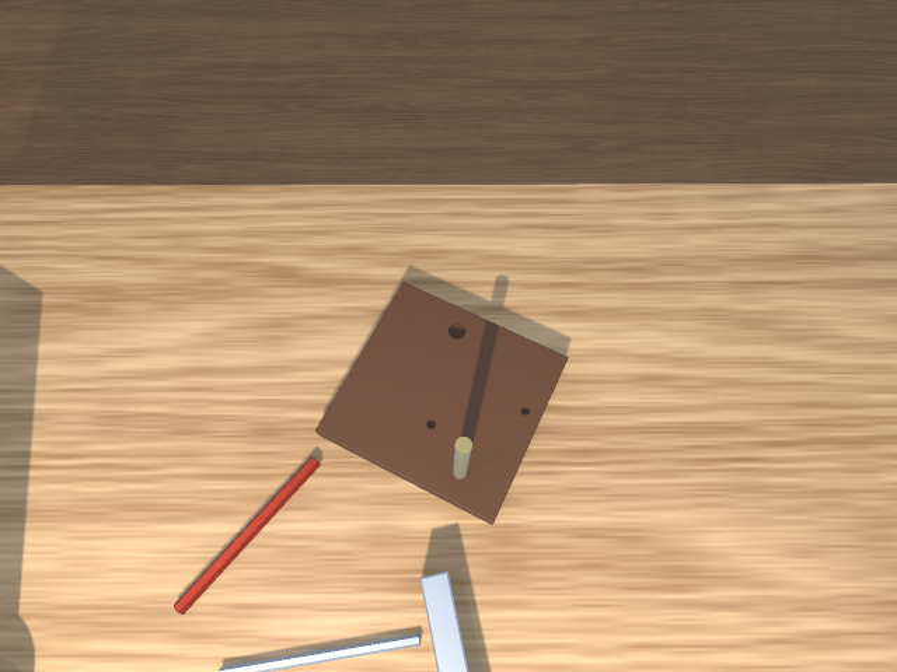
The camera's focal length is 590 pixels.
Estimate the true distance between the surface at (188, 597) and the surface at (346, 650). 72 millimeters
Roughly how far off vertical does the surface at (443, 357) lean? 90 deg
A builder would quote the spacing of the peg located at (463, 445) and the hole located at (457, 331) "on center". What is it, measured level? 68 millimeters
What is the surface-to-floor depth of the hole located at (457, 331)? 6 millimeters
